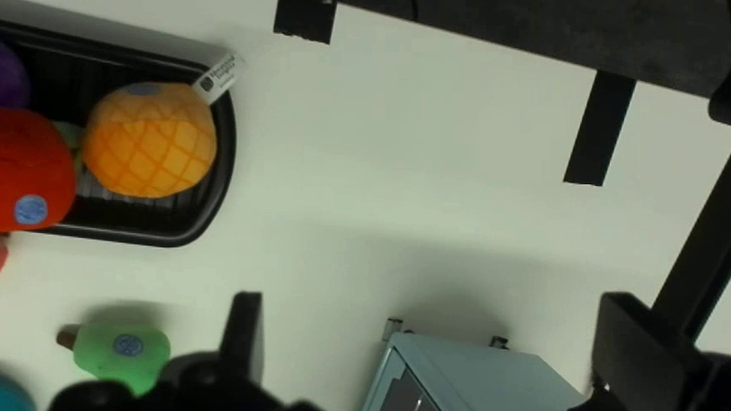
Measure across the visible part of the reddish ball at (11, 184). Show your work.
True span ~ 7.8 cm
Opposite edges: (4, 109), (16, 229)
Span in the image = sqrt((16 - 4)**2 + (229 - 109)**2) = 121 px
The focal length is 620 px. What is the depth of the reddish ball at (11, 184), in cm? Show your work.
Depth = focal length * true span / span in the image = 620 * 7.8 / 121 = 40.0 cm
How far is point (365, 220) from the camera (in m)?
0.59
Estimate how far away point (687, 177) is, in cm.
67.9
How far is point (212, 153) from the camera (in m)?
0.47
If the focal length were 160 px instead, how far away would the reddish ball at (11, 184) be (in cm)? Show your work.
Depth = focal length * true span / span in the image = 160 * 7.8 / 121 = 10.3 cm
